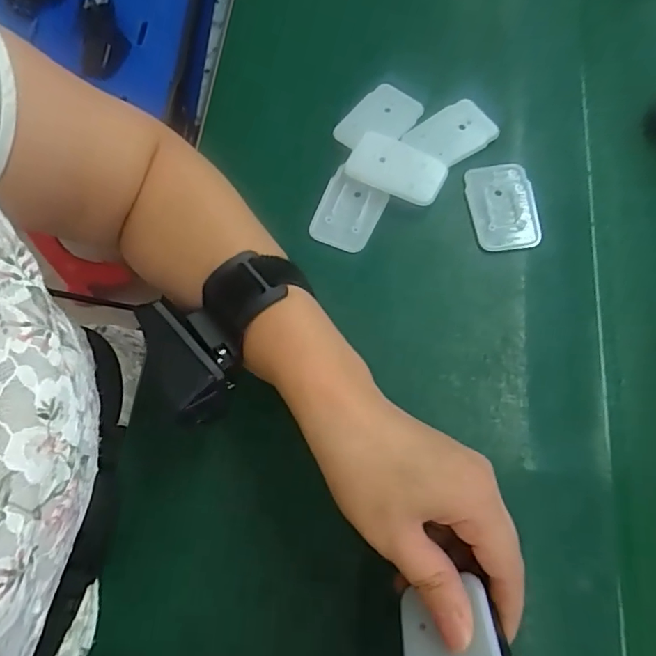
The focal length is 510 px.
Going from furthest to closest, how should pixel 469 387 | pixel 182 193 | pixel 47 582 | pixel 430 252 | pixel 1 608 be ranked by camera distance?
pixel 430 252
pixel 469 387
pixel 182 193
pixel 47 582
pixel 1 608

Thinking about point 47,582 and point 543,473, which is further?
point 543,473

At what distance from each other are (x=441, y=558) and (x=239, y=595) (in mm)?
142

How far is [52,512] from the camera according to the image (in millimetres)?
182

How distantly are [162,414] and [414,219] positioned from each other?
8.58 inches

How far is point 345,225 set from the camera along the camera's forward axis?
0.362 metres

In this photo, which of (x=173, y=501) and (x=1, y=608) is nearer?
(x=1, y=608)

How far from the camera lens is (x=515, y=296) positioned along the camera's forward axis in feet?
1.111

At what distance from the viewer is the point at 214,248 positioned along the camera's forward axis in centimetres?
29.1

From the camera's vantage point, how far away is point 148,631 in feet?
0.932

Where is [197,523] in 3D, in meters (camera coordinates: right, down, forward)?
(-0.079, 0.118, 0.306)

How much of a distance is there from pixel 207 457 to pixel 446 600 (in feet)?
0.535

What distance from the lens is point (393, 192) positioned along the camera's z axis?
36.4 cm

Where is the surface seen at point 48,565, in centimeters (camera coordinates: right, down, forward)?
(-10.5, 8.9, 19.0)

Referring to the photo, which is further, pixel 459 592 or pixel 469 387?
pixel 469 387

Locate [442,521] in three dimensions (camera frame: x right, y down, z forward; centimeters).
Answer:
(4.9, 8.2, 21.5)

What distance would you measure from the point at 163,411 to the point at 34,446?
137 millimetres

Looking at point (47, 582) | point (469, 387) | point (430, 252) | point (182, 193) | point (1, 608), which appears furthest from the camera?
point (430, 252)

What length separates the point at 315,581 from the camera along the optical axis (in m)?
0.301

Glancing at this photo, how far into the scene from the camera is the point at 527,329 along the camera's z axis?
0.333 meters

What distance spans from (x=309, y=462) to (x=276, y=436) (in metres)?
0.026

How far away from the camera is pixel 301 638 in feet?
0.949
